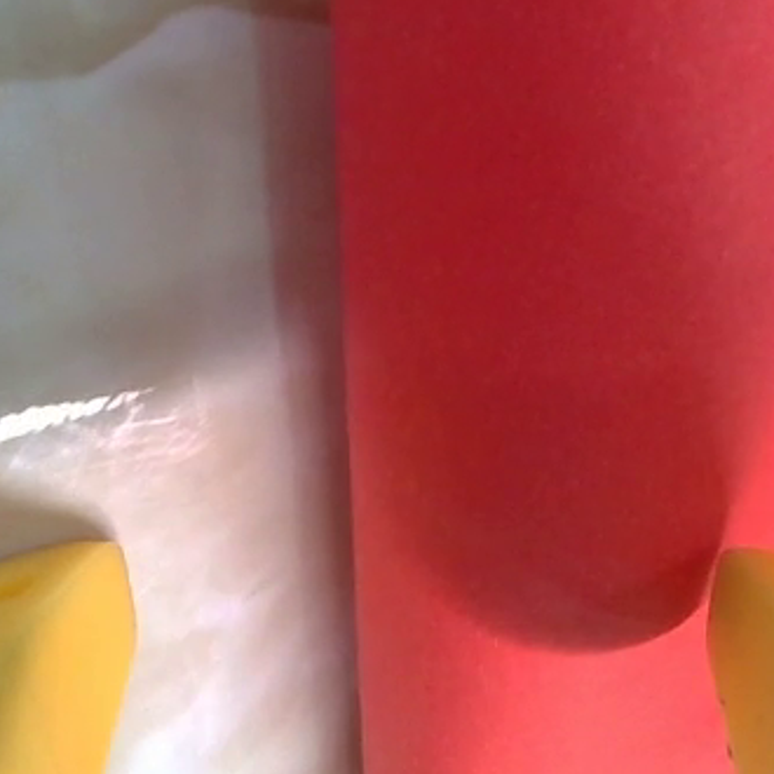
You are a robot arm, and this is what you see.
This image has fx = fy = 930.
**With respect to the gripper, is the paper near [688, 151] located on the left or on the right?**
right

